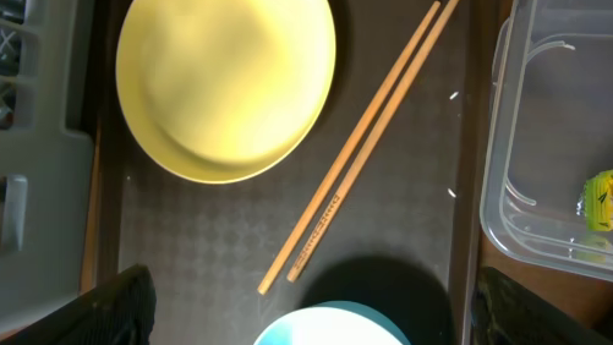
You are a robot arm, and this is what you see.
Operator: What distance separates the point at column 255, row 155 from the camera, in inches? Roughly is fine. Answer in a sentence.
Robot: The point at column 255, row 155 lies at roughly 12 in from the camera.
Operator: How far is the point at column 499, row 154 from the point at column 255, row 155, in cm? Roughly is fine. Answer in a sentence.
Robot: The segment joining the point at column 499, row 154 and the point at column 255, row 155 has a length of 19 cm.
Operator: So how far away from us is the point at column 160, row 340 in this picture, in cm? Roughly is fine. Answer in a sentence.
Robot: Along the camera's viewing axis, the point at column 160, row 340 is 34 cm out.
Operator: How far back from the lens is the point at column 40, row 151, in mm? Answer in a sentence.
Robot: Measured from the camera, the point at column 40, row 151 is 316 mm away.
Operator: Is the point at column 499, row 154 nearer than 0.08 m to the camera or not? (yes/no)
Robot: No.
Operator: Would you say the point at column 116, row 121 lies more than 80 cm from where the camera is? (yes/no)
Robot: No.
